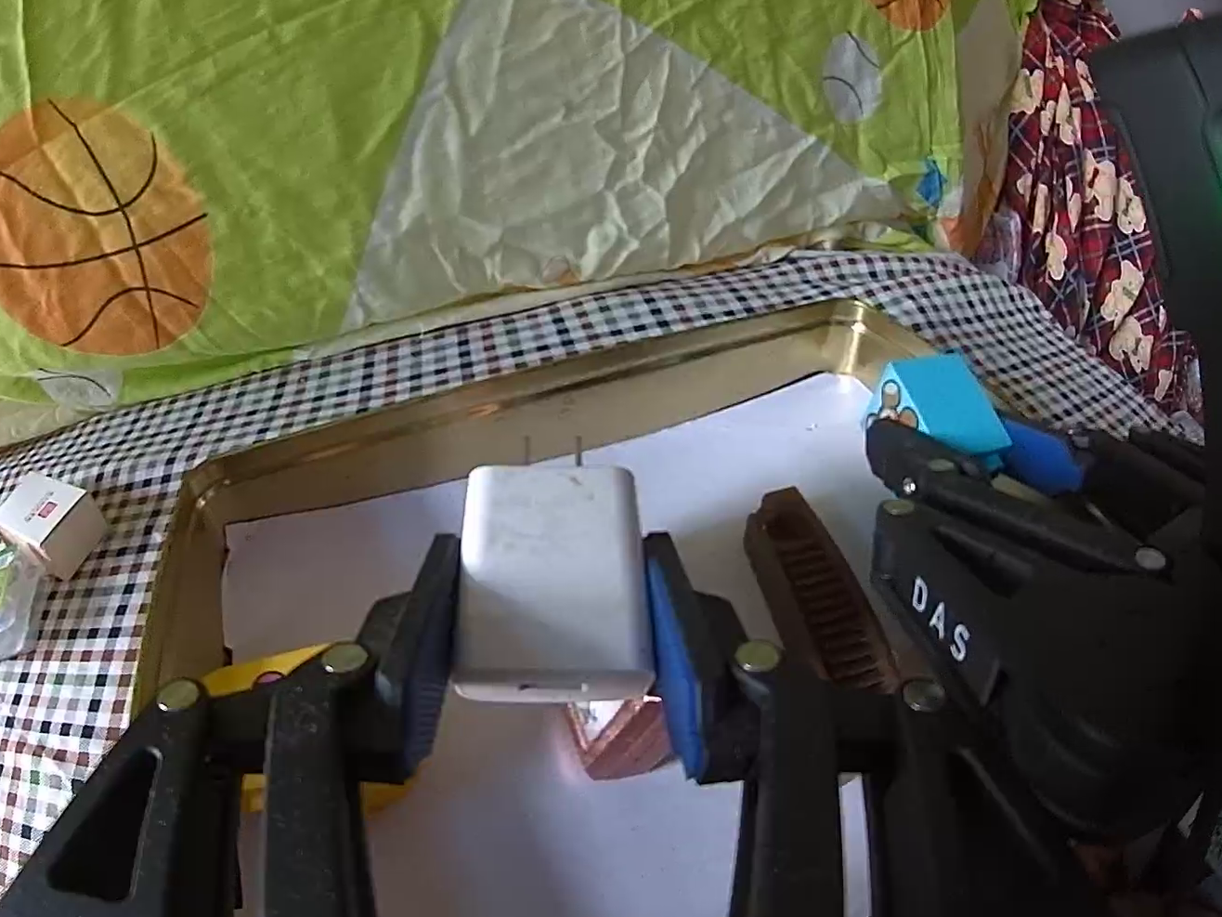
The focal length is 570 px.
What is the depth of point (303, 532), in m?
0.199
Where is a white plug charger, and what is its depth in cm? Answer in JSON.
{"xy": [550, 575], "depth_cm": 10.5}
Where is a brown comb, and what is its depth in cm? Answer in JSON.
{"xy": [816, 590], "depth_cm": 15.0}
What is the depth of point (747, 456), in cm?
21.9
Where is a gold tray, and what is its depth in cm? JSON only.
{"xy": [475, 413], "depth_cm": 20.8}
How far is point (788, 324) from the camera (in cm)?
23.2
